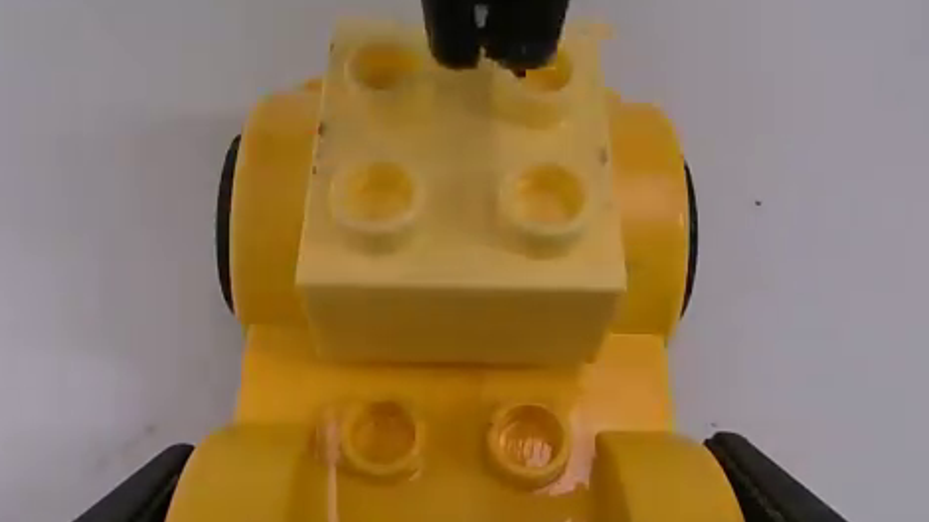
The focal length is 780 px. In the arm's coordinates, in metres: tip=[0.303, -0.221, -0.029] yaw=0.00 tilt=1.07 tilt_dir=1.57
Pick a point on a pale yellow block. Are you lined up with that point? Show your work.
Pale yellow block: pixel (459, 305)
Spot straight below the gripper: (451, 485)
Error right in the image ~ 0.001 m
Error up in the image ~ 0.012 m
Image right, in the arm's axes = (cos(yaw), sin(yaw)) = (cos(0.00), sin(0.00)) = (1.000, 0.000)
Image up, in the arm's axes = (-sin(yaw), cos(yaw)) = (0.000, 1.000)
Move = error right * image right + error up * image up = 0.001 * (1.000, 0.000) + 0.012 * (0.000, 1.000) = (0.001, 0.012) m
New position = tip + move = (0.303, -0.221) + (0.001, 0.012) = (0.304, -0.209) m
Distance to move = sqrt(0.001**2 + 0.012**2) = 0.012 m
Lined up (within 0.02 m)? 0.012 < 0.02, so yes
